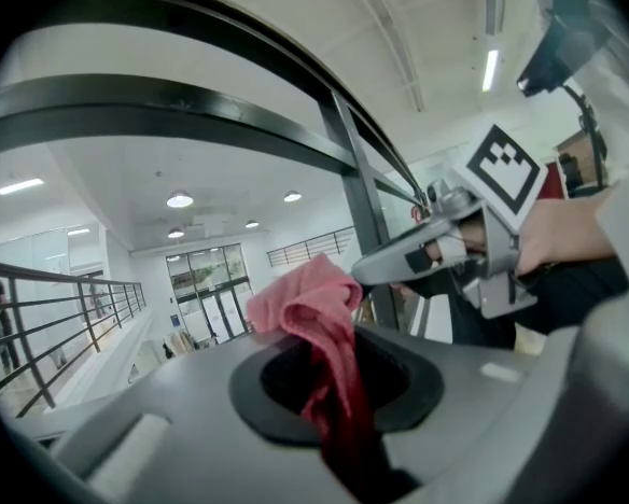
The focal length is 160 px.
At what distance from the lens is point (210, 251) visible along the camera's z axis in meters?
6.565

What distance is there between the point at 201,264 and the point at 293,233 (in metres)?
4.148

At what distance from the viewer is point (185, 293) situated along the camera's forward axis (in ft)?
18.039

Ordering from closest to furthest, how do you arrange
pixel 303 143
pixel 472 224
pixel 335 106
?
pixel 472 224 < pixel 303 143 < pixel 335 106

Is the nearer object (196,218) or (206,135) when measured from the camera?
(206,135)

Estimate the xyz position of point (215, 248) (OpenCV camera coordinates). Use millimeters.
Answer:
(-4427, -124, 6758)

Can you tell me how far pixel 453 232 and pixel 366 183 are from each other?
0.503 feet

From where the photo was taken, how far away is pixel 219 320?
20.647 feet

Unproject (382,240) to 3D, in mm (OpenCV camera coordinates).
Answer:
(110, -18, 246)

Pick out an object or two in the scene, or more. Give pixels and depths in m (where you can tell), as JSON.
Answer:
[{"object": "handrail", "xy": [196, 136], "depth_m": 0.123}, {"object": "cloth", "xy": [309, 307]}]

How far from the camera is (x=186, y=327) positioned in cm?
518.8

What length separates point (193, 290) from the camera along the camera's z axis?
5.759 m

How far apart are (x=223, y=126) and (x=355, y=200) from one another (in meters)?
0.201

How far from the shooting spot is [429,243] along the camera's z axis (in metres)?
0.126

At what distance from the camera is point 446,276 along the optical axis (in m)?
0.149

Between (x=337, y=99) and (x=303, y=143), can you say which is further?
(x=337, y=99)

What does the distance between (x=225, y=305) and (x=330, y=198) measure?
6309 mm

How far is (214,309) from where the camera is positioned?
626.7 cm
